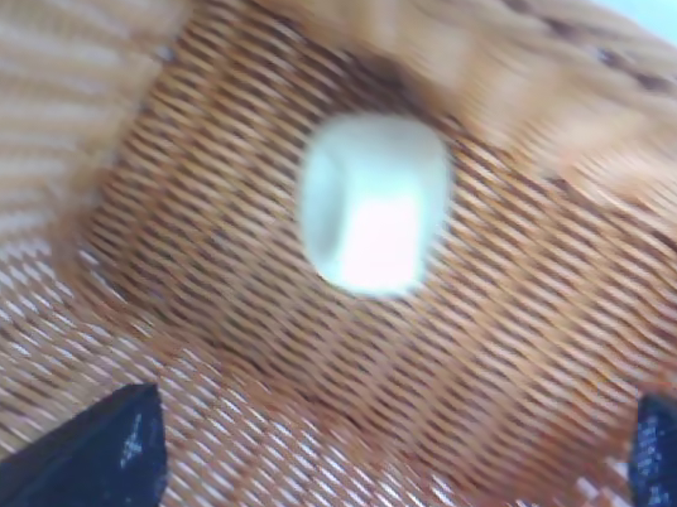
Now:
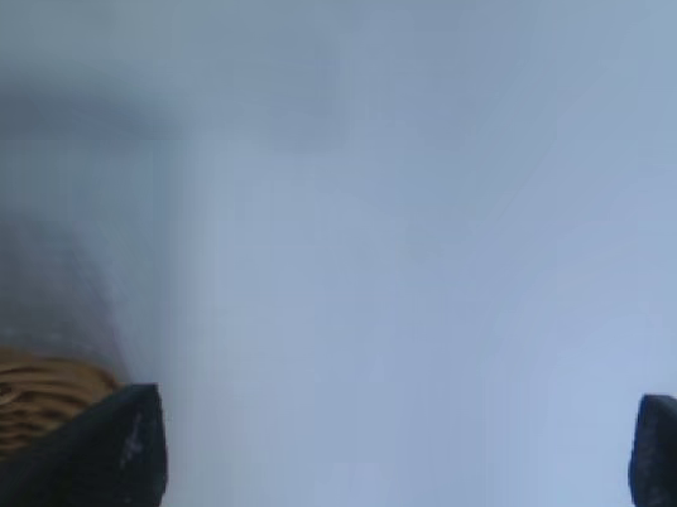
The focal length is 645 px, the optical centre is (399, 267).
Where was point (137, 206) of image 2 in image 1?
out of view
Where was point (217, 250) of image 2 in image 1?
out of view
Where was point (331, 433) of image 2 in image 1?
out of view
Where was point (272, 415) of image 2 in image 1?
out of view
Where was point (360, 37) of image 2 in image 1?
out of view
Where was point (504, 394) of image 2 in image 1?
out of view
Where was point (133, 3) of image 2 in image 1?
out of view
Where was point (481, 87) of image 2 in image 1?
out of view
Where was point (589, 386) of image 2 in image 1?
out of view
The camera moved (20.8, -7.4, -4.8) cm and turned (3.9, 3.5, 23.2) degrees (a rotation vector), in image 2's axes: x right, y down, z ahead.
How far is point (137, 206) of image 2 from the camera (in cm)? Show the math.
Match in image 1: out of view, so can't triangulate
Depth by eye ≈ 28.2 cm
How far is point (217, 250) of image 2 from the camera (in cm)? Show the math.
Match in image 1: out of view, so can't triangulate
Depth by eye ≈ 28.6 cm
